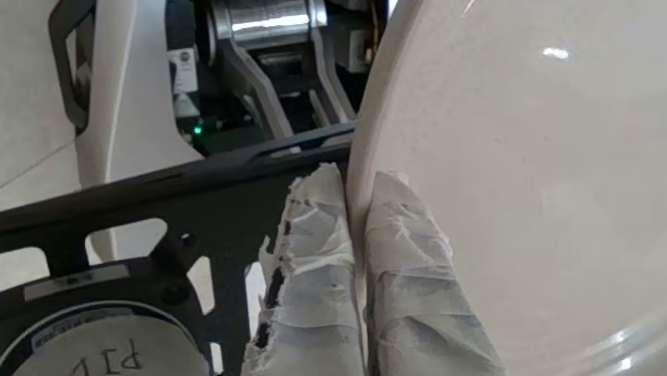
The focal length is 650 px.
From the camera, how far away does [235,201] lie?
28.3cm

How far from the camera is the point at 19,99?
3.340ft

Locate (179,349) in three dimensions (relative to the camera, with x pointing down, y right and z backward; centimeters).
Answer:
(6.1, -5.9, -24.3)

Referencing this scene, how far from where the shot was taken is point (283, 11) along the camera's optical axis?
2.816 ft

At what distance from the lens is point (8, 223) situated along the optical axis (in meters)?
0.253

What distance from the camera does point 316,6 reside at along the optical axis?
872 millimetres

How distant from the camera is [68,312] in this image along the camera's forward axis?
9.52 inches

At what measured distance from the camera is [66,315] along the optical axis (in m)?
0.241

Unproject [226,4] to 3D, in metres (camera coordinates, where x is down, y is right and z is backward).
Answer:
(-0.234, -0.138, -0.844)

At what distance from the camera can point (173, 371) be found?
0.226 m

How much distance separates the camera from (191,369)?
23.6 cm

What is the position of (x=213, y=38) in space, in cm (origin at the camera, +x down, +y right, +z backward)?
(-19.2, -15.5, -84.8)

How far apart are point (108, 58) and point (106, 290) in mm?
626
